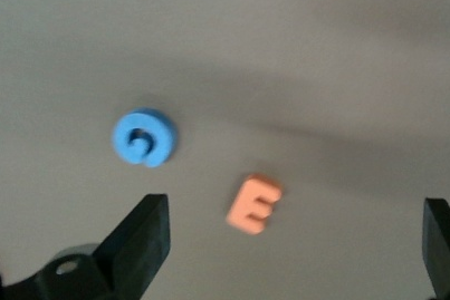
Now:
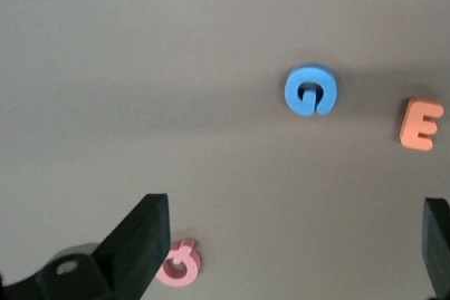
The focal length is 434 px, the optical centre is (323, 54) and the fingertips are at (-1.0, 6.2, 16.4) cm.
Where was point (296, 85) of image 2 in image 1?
[127, 129]
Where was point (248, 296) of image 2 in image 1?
out of view
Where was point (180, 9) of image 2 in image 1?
[17, 17]
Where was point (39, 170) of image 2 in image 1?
out of view
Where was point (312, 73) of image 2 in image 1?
[147, 120]
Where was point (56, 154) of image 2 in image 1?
out of view
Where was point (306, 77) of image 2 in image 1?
[140, 123]
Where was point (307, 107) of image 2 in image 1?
[135, 155]
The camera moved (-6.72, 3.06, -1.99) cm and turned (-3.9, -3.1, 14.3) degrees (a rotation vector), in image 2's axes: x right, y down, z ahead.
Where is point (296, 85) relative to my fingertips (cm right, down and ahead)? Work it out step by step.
Match in image 1: (127, 129)
Lens distortion: small
With the camera's turn undone = (127, 129) rotated by (3.9, 3.1, -14.3) degrees = (177, 139)
Disparity in x = 177 − 296 = -119 px
Pixels from centre = 177 − 323 = -146 px
Depth = (focal length × move right − pixels from centre × move ahead) / disparity = (434 × (-6.72) − (-146) × (-1.99)) / (-119) = (-2916.48 − 290.54) / (-119) = -3207.02 / (-119) = 26.9 cm
Right of the camera = (x − centre x) × depth / focal length = (296 − 323) × 26.9 / 434 = -1.7 cm
Down from the camera = (y − centre y) × depth / focal length = (85 − 54) × 26.9 / 434 = 1.9 cm
Offset = (right, down, depth) − fingertips = (-1.7, 1.9, 26.9) − (-1.0, 6.2, 16.4) = (-0.7, -4.3, 10.5) cm
If I closed now, would that point be between the fingertips? no
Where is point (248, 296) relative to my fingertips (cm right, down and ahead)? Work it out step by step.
Match in image 1: out of view, so can't triangulate
Depth ≈ 32.0 cm
Right of the camera ≈ -5.6 cm
Down from the camera ≈ 18.0 cm
Offset = (right, down, depth) − fingertips = (-5.6, 18.0, 32.0) − (-1.0, 6.2, 16.4) = (-4.6, 11.8, 15.6) cm
If I closed now, would that point be between the fingertips? no
